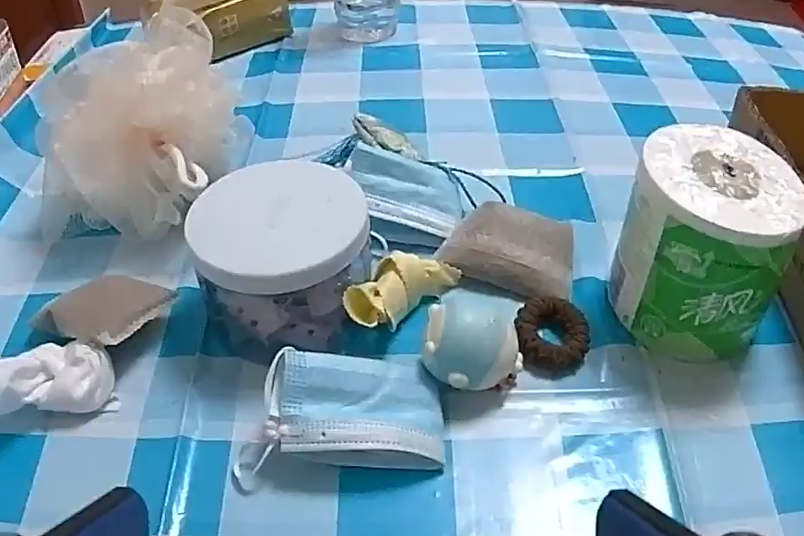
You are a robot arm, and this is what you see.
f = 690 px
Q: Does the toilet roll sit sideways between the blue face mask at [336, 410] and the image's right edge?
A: Yes.
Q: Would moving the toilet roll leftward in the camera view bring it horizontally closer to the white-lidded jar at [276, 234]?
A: Yes.
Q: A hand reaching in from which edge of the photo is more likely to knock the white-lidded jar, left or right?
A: Left.
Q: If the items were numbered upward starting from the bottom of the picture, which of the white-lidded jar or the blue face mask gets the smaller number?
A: The blue face mask.
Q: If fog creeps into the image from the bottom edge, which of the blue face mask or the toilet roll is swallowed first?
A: The blue face mask.
